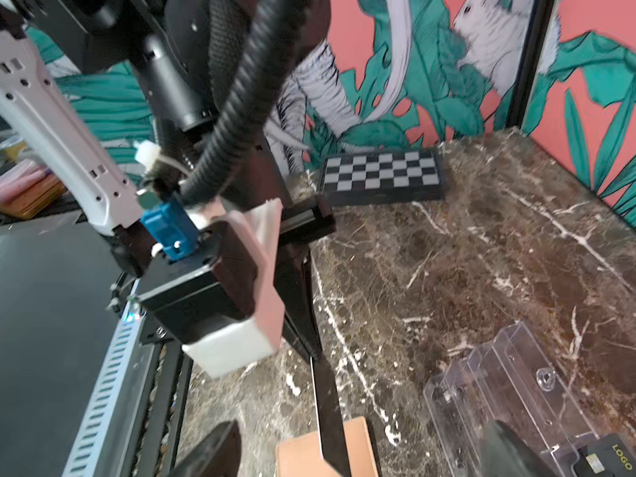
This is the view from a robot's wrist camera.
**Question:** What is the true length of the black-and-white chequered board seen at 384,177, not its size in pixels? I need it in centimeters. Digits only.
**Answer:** 23.5

